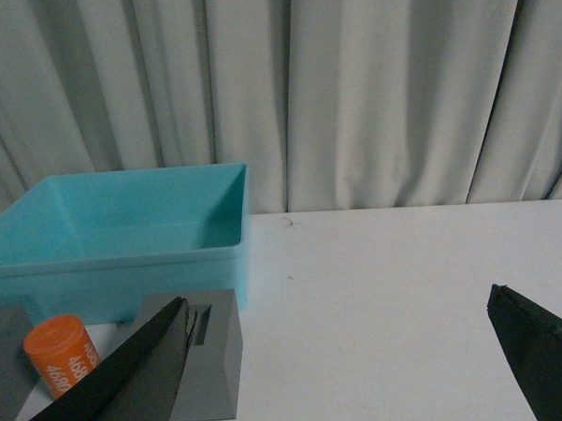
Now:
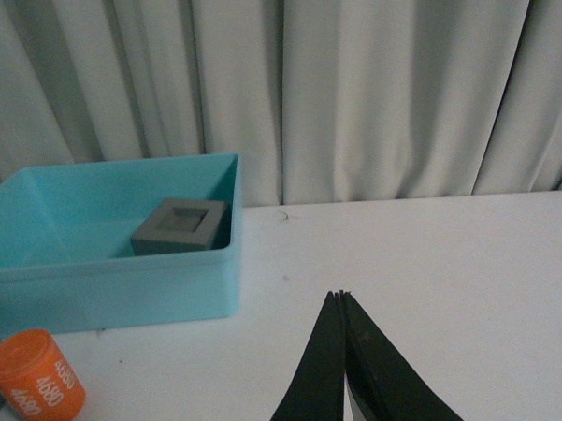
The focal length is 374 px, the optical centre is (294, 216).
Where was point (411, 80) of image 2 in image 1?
[407, 96]
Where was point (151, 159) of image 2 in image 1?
[166, 168]
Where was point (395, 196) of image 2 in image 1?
[393, 205]
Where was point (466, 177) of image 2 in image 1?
[460, 186]
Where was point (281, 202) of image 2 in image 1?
[286, 210]
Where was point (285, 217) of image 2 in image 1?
[290, 223]
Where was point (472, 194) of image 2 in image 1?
[466, 202]
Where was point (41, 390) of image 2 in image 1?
[72, 368]
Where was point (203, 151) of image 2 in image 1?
[214, 161]
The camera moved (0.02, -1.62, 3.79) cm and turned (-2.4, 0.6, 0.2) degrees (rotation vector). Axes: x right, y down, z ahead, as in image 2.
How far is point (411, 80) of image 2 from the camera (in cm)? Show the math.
Match in image 1: (407, 96)
Lens distortion: small
With the camera's turn undone = (407, 96) rotated by (2.4, -0.6, -0.2) degrees = (404, 78)
Parallax in x = 404 - 411 = -7 px, too small to triangulate
Estimated depth ≈ 51.8 cm
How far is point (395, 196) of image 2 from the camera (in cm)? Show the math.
Match in image 1: (393, 205)
Lens distortion: small
With the camera's turn undone = (393, 205) rotated by (2.4, -0.6, -0.2) degrees = (389, 189)
Parallax in y = 189 - 196 = -7 px, too small to triangulate
Estimated depth ≈ 64.1 cm
